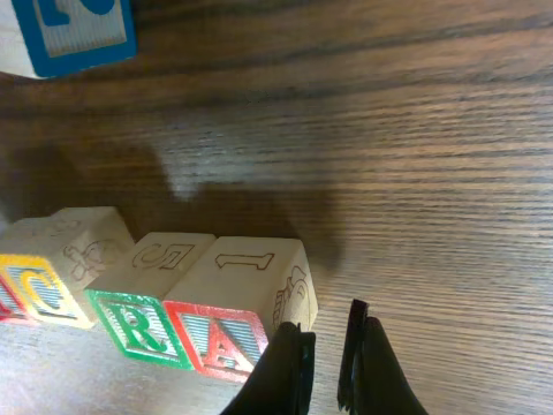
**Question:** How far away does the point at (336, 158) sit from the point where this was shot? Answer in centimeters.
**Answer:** Somewhere near 9.4 cm.

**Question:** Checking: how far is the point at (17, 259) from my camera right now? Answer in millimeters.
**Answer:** I'd say 124 mm.

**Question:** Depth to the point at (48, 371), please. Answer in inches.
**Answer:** Close to 10.1 in.

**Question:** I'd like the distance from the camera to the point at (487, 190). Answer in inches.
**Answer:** That's 3.2 in.

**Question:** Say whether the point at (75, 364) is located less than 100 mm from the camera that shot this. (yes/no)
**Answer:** No

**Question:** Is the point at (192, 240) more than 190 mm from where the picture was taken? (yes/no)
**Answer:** No

